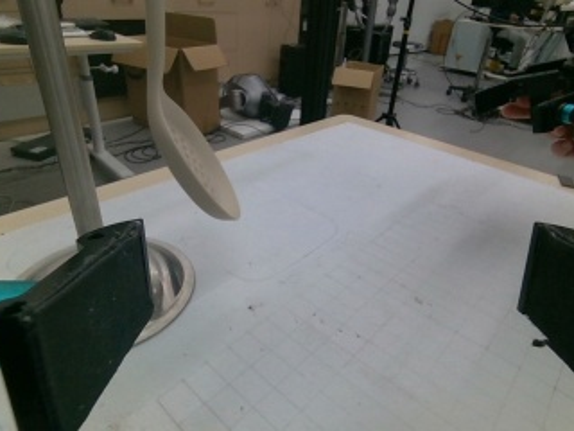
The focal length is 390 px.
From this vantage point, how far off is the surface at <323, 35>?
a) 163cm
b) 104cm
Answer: a
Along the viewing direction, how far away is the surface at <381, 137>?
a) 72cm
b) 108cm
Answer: a
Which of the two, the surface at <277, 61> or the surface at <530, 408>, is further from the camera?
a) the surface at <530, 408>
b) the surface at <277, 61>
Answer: b
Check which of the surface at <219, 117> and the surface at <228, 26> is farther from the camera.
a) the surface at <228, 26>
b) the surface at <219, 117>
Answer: a
